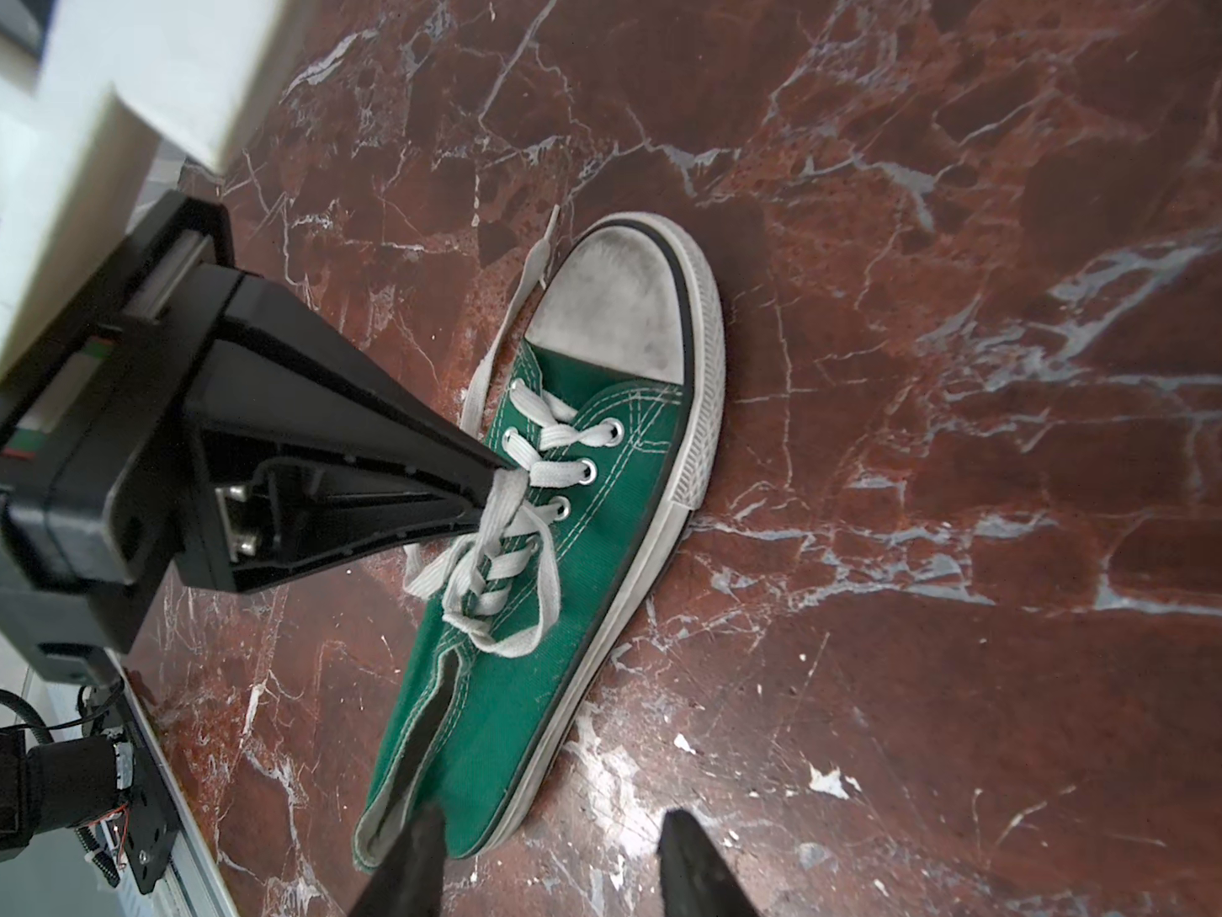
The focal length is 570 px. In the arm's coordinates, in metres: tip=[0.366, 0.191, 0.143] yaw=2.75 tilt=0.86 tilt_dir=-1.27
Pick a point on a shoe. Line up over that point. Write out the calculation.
Shoe: at (597, 541)
Where the gripper would land: (762, 710)
Offset right in the picture: about -0.048 m
Offset up in the picture: about 0.057 m
Picture right, in the arm's axes = (cos(yaw), sin(yaw)) = (cos(2.75), sin(2.75)) = (-0.924, 0.382)
Picture up, in the arm's axes = (-sin(yaw), cos(yaw)) = (-0.382, -0.924)
Move = offset right * picture right + offset up * picture up = -0.048 * (-0.924, 0.382) + 0.057 * (-0.382, -0.924) = (0.023, -0.071) m
New position = tip + move = (0.366, 0.191) + (0.023, -0.071) = (0.389, 0.120) m
Distance to move = sqrt(0.023^2 + (-0.071)^2) = 0.075 m
Already lined up (within 0.02 m)? 0.075 >= 0.02, so no
